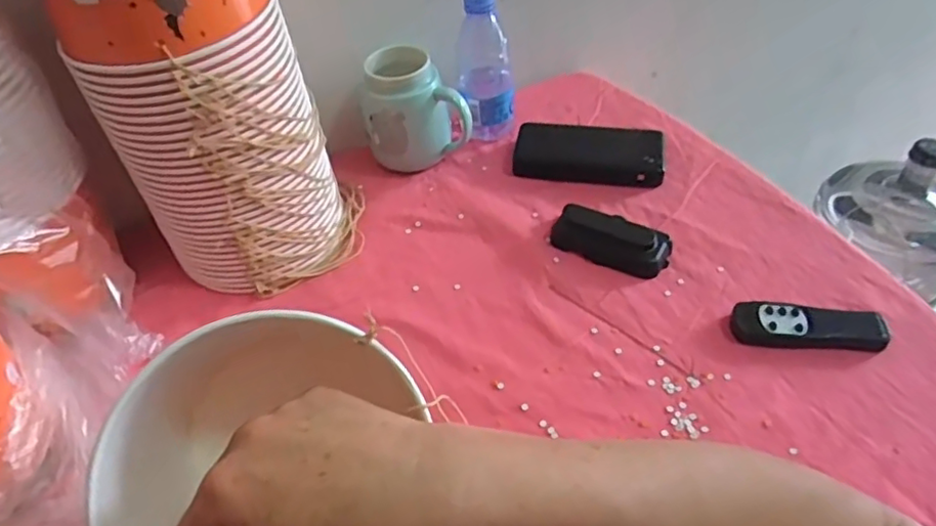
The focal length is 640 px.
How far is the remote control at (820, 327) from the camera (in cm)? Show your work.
Edges: (729, 321), (890, 333)
Physical span parallel to the image plane: about 13.0 cm
Span in pixels = sqrt((890 - 729)^2 + (333 - 321)^2) = 161 px
Distance from the camera = focal length * physical span / span in pixels = 640 * 13.0 / 161 = 51.7 cm
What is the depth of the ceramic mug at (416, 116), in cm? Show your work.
Edges: (412, 46), (412, 172)
Physical span parallel to the image plane: about 13.3 cm
Span in pixels = 172 - 46 = 126 px
Distance from the camera = focal length * physical span / span in pixels = 640 * 13.3 / 126 = 67.6 cm
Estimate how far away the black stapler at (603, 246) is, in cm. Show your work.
Edges: (553, 225), (668, 262)
Physical span parallel to the image plane: about 11.3 cm
Span in pixels = sqrt((668 - 553)^2 + (262 - 225)^2) = 121 px
Distance from the camera = focal length * physical span / span in pixels = 640 * 11.3 / 121 = 59.8 cm
